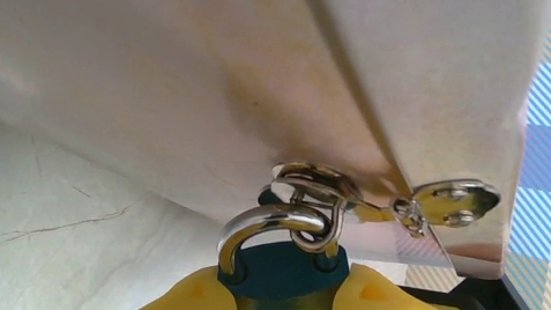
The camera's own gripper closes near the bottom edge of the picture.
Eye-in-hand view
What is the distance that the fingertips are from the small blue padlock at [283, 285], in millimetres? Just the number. 12
